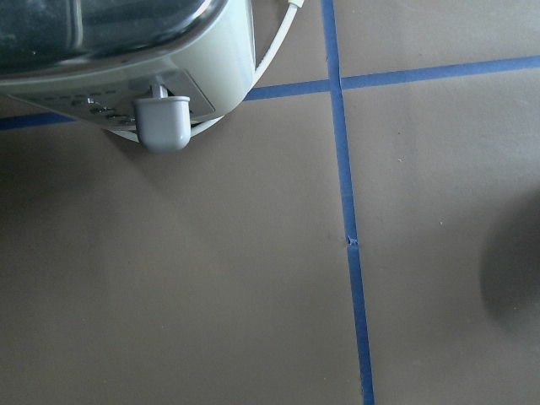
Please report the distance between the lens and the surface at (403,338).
About 33.9cm
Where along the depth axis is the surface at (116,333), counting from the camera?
About 34.0cm
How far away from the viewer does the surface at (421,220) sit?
About 33.4cm
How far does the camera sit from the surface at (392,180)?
About 33.3cm
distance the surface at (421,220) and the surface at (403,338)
About 10.3cm
